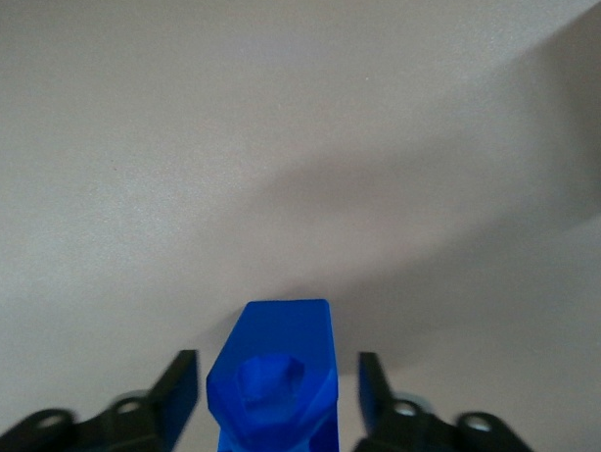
i need the depth for point (350, 272)
Answer in a sentence.
=> It's roughly 20.2 cm from the lens.
How far is point (17, 384) from where the picture was taken? Tell me briefly.
=> Estimated at 21.6 cm.
Point (149, 136): less than 10 cm from camera?
=> No
How far from point (17, 384) is point (82, 293)? Tell me briefly.
=> Close to 6.8 cm.
Can you estimate how far point (551, 285) is from point (385, 332)? Tell me briefly.
=> ~9.3 cm
What's the depth of point (551, 285) in this frame? Tell me briefly.
=> Approximately 19.9 cm.
